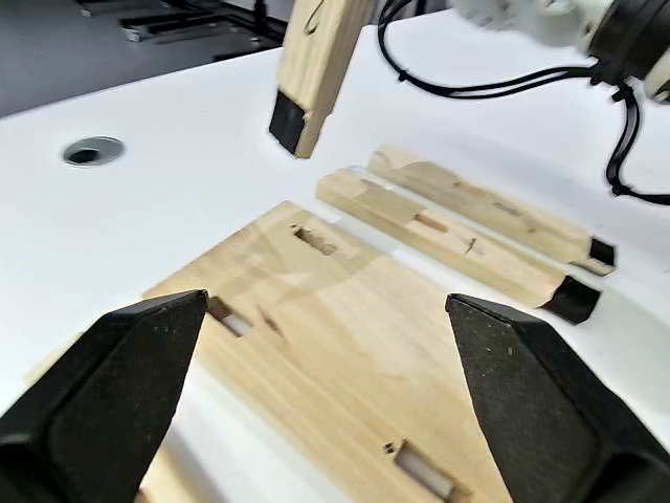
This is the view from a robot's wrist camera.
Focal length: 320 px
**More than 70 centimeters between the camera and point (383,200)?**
No

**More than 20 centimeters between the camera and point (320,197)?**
Yes

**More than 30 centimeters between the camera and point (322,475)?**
No

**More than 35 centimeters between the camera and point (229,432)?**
No

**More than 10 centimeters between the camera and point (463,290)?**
Yes

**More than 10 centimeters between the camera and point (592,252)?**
Yes

